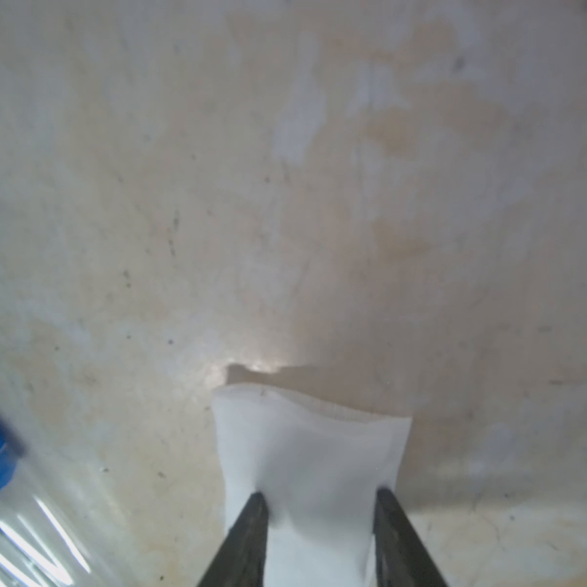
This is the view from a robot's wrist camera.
The camera is separated from the white cloth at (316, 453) by 9 cm.
To face the white cloth head-on, the hand should translate 0 cm to the left and 2 cm up.
